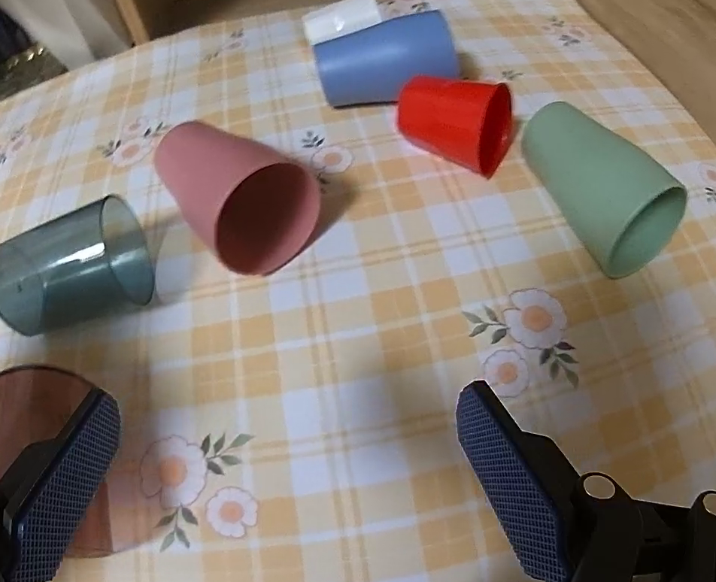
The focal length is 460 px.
Prompt: Point to a grey-blue cup, then give the depth in inches.
Response: (71, 274), 8.6 inches

Prompt: Need depth of the spot at pixel (590, 504) from the camera. (Unit: inches) Use a full sentence.
Response: Relative to the camera, the spot at pixel (590, 504) sits at a depth of 2.8 inches.

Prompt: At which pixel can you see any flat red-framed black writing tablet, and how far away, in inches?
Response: I don't see any flat red-framed black writing tablet in this image.

Prompt: Work out how far the spot at pixel (336, 552) is from the camera's viewpoint. (Unit: inches) Use a full sentence.
Response: Along the camera's viewing axis, the spot at pixel (336, 552) is 7.6 inches out.

